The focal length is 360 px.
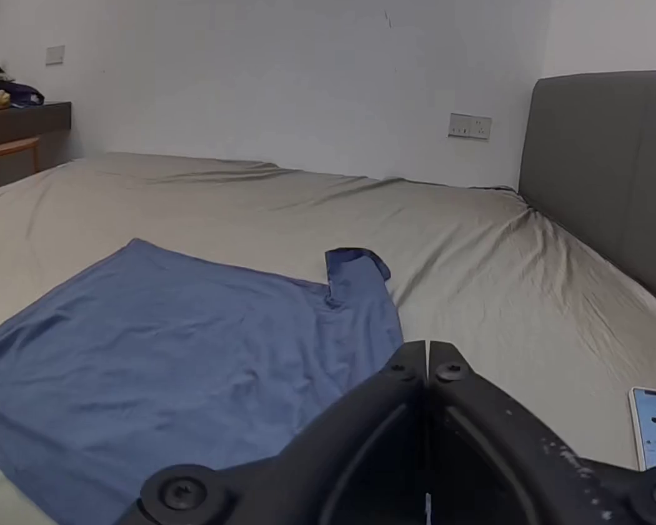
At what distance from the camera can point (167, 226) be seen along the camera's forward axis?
2.751ft

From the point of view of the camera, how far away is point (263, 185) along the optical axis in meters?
1.215

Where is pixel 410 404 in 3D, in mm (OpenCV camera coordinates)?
(18, 36, 84)

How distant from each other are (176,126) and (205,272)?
3.650ft

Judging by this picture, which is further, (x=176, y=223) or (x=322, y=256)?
(x=176, y=223)

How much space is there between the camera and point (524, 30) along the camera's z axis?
105.4 centimetres

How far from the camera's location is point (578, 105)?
79.5cm

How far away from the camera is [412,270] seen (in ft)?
2.289

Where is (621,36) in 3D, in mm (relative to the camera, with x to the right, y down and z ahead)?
(795, -622, 601)

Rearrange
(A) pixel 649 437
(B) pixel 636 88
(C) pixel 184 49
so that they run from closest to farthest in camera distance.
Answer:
(A) pixel 649 437
(B) pixel 636 88
(C) pixel 184 49

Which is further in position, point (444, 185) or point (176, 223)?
point (444, 185)

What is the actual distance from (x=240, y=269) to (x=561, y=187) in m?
0.964

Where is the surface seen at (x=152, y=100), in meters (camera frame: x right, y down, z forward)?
(-0.858, -0.671, 1.436)

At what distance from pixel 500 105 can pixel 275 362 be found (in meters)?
1.310

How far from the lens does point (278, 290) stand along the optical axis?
2.010 feet

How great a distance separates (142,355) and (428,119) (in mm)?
1270

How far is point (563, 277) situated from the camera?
2.130 feet

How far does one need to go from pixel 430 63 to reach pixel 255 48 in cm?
72.8

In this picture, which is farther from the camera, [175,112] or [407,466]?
[175,112]

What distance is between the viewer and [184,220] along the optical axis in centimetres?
88.5

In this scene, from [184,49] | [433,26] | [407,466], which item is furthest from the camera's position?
[184,49]

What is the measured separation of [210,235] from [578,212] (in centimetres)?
98.4

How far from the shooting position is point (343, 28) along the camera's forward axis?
3.898 ft
